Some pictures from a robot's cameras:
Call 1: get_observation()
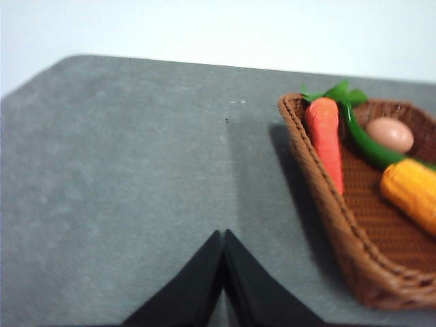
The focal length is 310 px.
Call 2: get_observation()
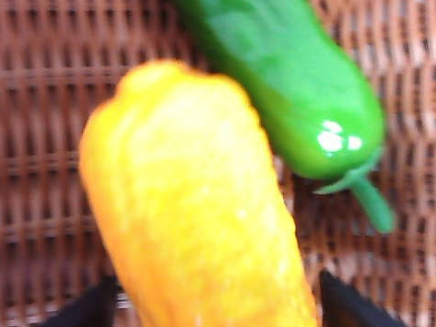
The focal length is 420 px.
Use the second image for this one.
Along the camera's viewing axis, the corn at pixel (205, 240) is 9.0 centimeters out.
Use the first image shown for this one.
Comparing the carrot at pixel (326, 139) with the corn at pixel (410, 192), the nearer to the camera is the corn.
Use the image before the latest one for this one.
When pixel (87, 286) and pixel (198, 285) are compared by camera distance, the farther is pixel (87, 286).
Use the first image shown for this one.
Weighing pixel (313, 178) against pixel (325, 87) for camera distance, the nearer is pixel (313, 178).
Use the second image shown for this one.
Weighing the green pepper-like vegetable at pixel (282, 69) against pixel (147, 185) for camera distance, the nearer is pixel (147, 185).
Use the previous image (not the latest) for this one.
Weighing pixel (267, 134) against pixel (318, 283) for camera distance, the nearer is pixel (318, 283).
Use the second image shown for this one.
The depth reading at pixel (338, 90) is 10.9 centimeters.
